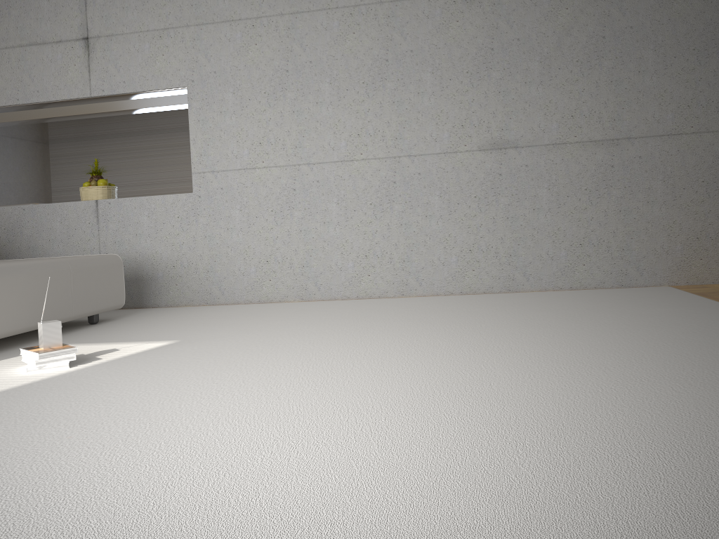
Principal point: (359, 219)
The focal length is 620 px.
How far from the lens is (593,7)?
4.98 metres

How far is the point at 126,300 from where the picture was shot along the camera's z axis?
5.65m

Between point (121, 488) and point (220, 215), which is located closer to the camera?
point (121, 488)

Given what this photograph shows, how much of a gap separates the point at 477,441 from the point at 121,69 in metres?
5.08

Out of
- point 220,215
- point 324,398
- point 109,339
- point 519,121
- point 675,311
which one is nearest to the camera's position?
point 324,398

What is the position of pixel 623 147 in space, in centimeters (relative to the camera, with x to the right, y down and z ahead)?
(210, -57, 494)

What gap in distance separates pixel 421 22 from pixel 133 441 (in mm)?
4229

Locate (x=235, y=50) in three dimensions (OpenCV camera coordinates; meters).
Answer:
(-1.09, -1.50, 5.48)

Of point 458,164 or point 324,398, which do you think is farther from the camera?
point 458,164

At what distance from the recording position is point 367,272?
528 centimetres

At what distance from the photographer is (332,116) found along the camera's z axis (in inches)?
210

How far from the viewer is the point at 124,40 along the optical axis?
18.6 feet

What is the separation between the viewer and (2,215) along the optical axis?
5.86 meters

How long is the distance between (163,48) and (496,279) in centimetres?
357

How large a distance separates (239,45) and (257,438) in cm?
430

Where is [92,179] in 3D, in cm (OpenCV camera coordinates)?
(-261, -40, 607)

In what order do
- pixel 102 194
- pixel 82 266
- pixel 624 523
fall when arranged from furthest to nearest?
pixel 102 194 → pixel 82 266 → pixel 624 523

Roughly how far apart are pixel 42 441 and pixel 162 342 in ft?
5.75

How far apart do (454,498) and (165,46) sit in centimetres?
514

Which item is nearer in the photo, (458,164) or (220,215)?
(458,164)

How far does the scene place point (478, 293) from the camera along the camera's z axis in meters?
5.13

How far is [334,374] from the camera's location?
2606mm

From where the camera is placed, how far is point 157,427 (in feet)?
6.64
